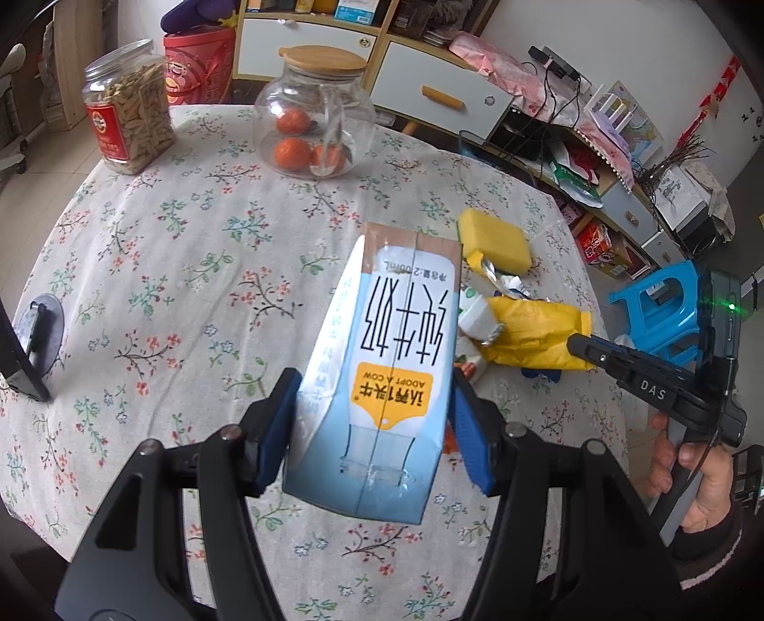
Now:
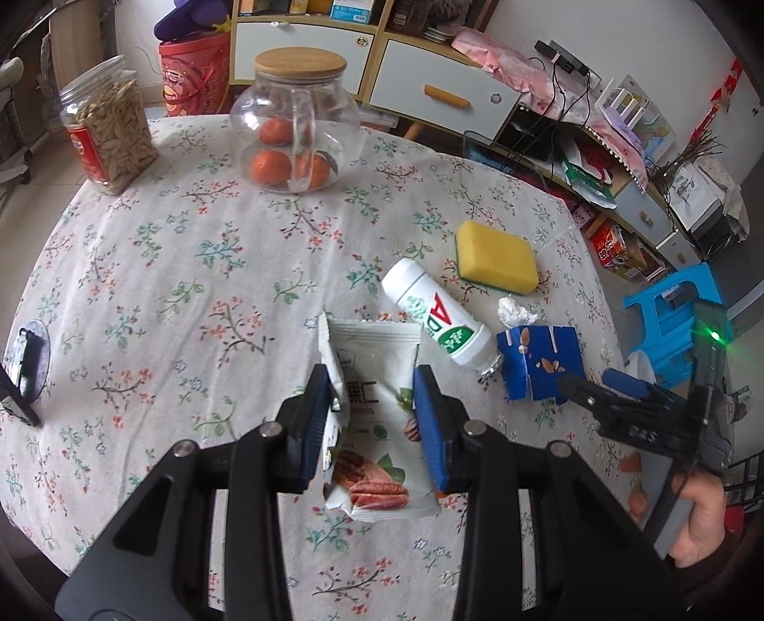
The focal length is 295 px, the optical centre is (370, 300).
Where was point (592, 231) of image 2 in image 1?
[578, 230]
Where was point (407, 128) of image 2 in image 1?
[403, 126]
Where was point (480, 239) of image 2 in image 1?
[480, 224]
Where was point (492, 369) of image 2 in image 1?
[492, 336]
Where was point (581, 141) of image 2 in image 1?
[569, 143]
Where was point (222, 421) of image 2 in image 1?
[254, 381]
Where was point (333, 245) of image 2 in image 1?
[352, 224]
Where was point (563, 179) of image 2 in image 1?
[551, 178]
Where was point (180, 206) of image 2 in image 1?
[204, 185]
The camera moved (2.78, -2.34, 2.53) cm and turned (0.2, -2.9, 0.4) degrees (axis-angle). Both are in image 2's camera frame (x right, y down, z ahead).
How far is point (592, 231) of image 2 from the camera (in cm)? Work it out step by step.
Match in image 1: (578, 230)
Lens distortion: too large to triangulate
Depth by eye ≈ 97.0 cm
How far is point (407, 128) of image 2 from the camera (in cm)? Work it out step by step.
Match in image 1: (403, 126)
Lens distortion: too large to triangulate
Depth by eye ≈ 77.5 cm
